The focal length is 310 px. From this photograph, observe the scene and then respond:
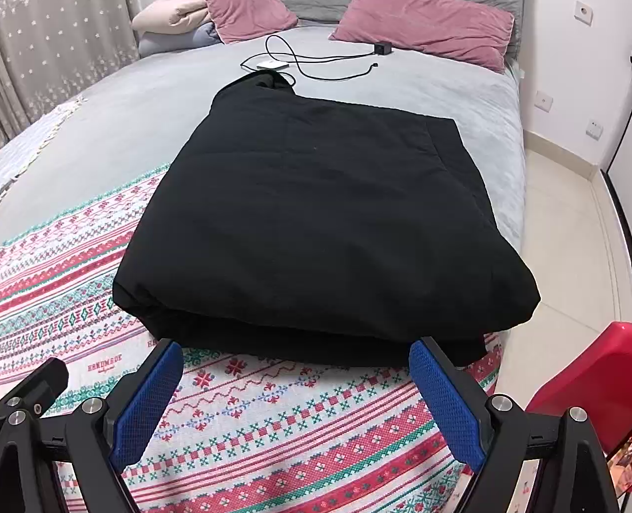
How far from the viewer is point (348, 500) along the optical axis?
0.18 m

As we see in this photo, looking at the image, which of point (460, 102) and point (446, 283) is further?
point (460, 102)

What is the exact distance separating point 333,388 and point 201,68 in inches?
41.39

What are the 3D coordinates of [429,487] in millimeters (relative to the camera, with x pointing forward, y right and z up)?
(184, 95, -188)

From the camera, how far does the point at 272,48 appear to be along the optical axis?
3.141 feet

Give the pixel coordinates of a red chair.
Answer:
(614, 399)

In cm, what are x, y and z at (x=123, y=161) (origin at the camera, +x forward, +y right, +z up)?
(48.2, -36.5, 18.2)

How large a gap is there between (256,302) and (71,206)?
0.46m

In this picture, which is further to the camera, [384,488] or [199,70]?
[199,70]

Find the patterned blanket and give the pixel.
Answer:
(277,444)

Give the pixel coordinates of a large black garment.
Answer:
(321, 221)

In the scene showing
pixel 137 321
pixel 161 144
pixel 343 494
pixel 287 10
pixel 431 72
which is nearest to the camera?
pixel 343 494

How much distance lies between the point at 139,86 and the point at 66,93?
140.2 centimetres

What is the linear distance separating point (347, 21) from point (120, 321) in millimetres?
1284

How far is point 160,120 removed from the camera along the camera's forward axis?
587mm

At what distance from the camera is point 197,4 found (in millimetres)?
946

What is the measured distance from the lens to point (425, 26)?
863 millimetres

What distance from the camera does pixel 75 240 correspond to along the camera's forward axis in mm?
354

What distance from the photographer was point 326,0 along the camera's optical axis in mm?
1089

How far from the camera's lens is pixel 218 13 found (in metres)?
1.01
